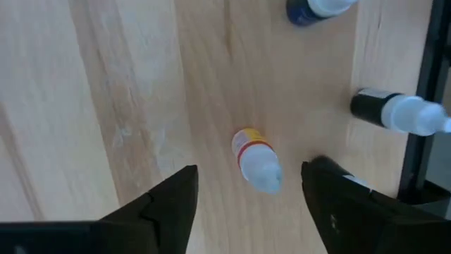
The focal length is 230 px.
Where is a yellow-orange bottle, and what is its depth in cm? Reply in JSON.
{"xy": [255, 161], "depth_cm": 9.5}
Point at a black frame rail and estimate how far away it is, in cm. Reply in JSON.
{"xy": [423, 84], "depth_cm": 13.7}
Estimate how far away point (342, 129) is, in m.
0.14
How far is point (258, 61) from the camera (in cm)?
11.8
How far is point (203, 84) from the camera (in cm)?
11.8
